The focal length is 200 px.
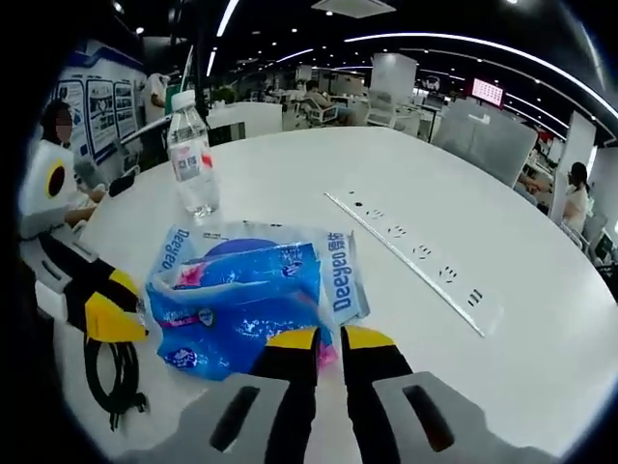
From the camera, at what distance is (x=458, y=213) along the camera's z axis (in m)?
0.314

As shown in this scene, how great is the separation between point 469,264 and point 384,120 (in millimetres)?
2790

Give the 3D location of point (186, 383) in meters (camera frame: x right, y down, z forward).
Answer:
(-0.114, 0.120, 0.105)

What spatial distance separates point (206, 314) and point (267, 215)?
17.1 centimetres

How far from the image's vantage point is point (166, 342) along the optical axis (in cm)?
10.9

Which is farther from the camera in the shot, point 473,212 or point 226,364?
point 473,212

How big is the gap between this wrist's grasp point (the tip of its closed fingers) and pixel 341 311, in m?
0.038

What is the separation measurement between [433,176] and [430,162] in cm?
11.9

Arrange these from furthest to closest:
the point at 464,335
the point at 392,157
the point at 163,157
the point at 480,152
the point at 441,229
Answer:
the point at 163,157 → the point at 480,152 → the point at 392,157 → the point at 441,229 → the point at 464,335

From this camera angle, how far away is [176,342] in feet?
0.369

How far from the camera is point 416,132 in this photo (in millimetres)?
2898

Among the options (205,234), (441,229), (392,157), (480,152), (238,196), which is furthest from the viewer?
(480,152)

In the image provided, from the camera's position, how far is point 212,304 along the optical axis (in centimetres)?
13.5

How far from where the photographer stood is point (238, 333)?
13.2cm

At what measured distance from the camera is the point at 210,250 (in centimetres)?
21.3

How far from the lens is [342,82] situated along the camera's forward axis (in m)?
4.191

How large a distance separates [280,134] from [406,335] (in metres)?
0.691

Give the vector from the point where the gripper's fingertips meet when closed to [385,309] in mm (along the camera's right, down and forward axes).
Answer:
(44, 12, 48)

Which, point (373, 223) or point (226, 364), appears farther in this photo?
point (373, 223)

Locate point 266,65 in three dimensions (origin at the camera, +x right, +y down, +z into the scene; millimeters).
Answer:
(-1458, -4195, 3534)

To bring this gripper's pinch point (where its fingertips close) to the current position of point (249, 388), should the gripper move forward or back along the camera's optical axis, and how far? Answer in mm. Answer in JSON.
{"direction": "back", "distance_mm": 68}

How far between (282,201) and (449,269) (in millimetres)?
252

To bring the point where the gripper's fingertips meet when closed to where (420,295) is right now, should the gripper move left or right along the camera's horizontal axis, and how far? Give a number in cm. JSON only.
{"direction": "right", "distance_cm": 8.6}

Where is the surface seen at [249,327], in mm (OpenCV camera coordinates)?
(-57, 68, 135)

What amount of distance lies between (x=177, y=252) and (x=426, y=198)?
0.398m

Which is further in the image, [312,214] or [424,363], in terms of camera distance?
[312,214]

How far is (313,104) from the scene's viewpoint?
3.319 metres
